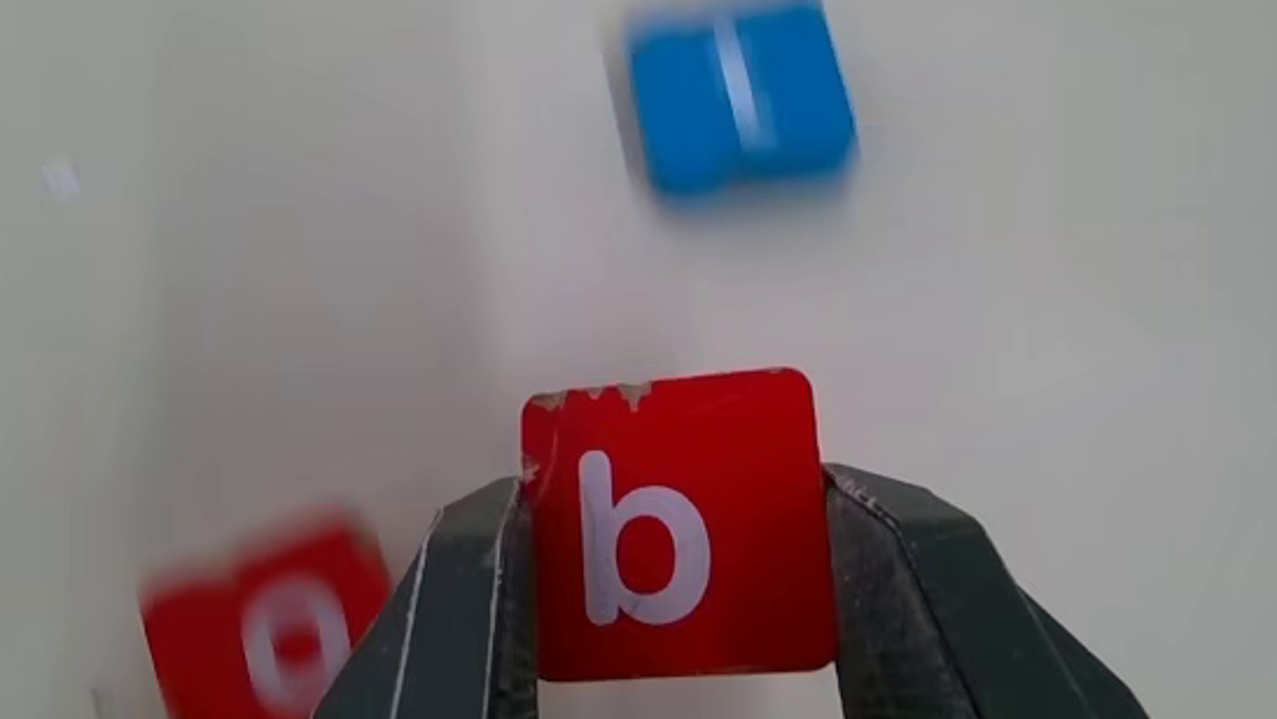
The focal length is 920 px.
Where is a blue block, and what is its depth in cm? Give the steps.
Pixel: (738, 89)
Edges: (638, 110), (838, 75)
Size in pixels = √((838 − 638)² + (110 − 75)²) = 203 px
Physical size ≈ 3.2 cm
Depth = focal length × physical size ÷ size in pixels = 920 × 3.2 ÷ 203 = 14.5 cm
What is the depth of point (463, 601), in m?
0.075
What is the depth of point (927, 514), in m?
0.080
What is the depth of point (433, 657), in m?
0.069
